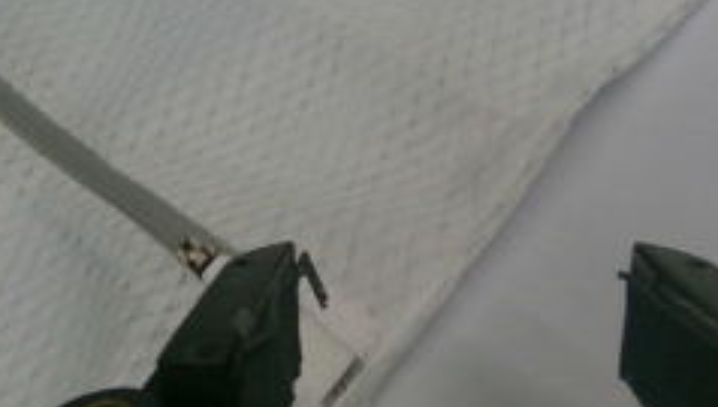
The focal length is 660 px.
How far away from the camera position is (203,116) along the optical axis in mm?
192

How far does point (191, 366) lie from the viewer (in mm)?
70

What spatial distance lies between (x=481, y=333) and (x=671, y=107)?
0.265ft

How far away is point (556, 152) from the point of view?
0.167m

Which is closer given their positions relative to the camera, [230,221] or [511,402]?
[511,402]

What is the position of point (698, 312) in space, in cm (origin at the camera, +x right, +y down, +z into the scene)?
(4.2, 1.3, 7.8)

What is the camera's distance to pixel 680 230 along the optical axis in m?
0.151

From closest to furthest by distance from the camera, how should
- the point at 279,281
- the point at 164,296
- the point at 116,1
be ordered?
the point at 279,281, the point at 164,296, the point at 116,1

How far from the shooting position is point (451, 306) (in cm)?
15.1

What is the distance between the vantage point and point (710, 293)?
0.261 ft

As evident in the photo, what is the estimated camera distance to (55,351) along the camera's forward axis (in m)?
0.159

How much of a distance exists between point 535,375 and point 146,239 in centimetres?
10.2

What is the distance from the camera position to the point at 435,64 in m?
0.188

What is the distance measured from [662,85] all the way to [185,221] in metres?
0.131

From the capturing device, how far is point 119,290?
16.5cm

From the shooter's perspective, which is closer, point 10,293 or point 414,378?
point 414,378

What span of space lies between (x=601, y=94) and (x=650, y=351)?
105 mm

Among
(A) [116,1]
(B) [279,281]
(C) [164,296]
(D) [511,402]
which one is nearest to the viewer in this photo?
(B) [279,281]

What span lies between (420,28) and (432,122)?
0.034 metres

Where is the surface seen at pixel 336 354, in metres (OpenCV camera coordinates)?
(-0.005, 0.034, 0.146)

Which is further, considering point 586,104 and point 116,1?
point 116,1

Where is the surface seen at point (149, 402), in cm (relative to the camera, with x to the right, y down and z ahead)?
(-2.2, 2.1, 6.8)

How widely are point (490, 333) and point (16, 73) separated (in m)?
0.166
